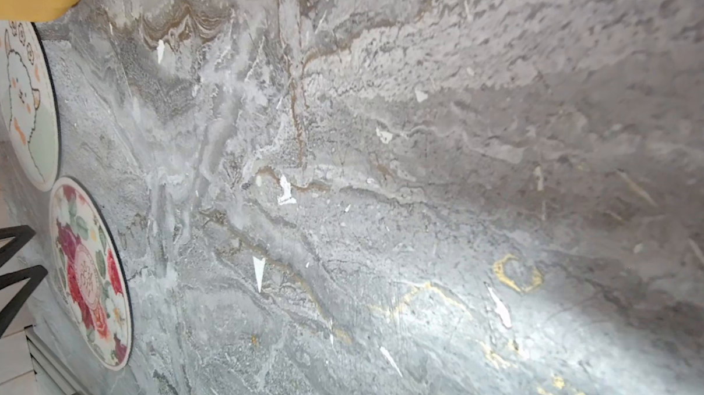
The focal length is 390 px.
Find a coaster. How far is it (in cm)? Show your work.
Location: (88, 261)
Endpoints: (65, 176), (112, 369)
Apparent size = √((112 − 65)² + (369 − 176)²) = 199 px
Real size ≈ 18.2 cm
Depth = focal length × real size / apparent size = 390 × 18.2 / 199 = 35.7 cm
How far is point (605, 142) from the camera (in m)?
0.103
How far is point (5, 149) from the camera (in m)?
0.493
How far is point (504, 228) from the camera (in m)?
0.124
